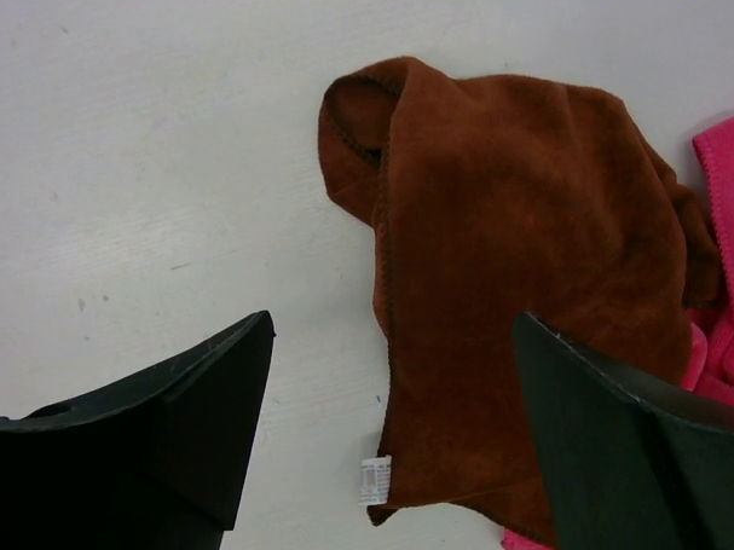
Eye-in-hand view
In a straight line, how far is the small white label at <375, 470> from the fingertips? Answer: Around 15.1 cm.
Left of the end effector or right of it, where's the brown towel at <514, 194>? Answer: Right.
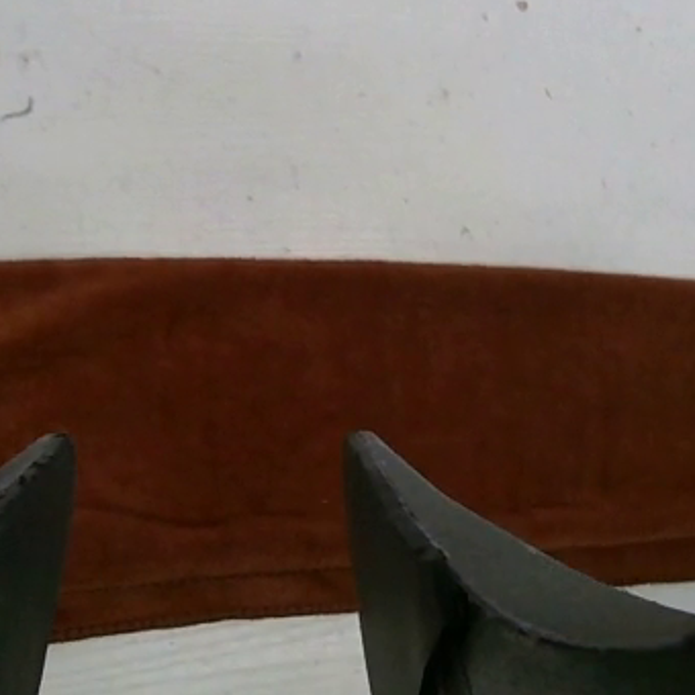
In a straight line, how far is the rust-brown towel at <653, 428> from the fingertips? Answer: Around 31.3 cm.
